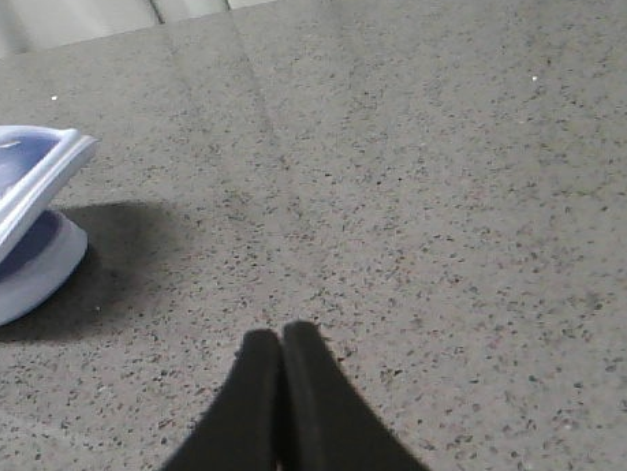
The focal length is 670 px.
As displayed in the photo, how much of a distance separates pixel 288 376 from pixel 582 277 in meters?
0.191

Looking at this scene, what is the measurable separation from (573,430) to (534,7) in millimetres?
308

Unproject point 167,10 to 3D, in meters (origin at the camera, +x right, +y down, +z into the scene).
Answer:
(-0.142, -0.219, 0.634)

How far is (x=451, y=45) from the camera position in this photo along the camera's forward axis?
427mm

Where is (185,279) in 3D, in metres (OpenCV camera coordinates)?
(-0.062, 0.021, 0.323)

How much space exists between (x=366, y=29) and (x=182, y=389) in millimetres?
315

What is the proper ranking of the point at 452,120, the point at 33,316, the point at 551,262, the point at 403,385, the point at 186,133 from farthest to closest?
the point at 186,133
the point at 452,120
the point at 33,316
the point at 551,262
the point at 403,385

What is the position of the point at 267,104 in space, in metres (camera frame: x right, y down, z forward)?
(-0.031, -0.087, 0.438)

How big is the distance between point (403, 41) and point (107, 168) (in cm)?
21.6

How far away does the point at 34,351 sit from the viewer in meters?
0.313

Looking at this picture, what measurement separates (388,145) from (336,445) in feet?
0.962

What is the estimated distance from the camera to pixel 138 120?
0.478 metres

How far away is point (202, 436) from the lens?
81mm

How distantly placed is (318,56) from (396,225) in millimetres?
209

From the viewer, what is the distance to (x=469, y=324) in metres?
0.254

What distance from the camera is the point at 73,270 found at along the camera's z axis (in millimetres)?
354

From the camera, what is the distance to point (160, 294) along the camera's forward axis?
319mm

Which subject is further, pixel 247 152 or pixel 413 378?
pixel 247 152

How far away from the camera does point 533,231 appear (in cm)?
28.1

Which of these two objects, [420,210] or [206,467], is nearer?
[206,467]

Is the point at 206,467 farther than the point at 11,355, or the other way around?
the point at 11,355

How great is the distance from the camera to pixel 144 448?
0.830 ft

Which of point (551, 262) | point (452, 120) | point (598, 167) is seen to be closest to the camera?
point (551, 262)
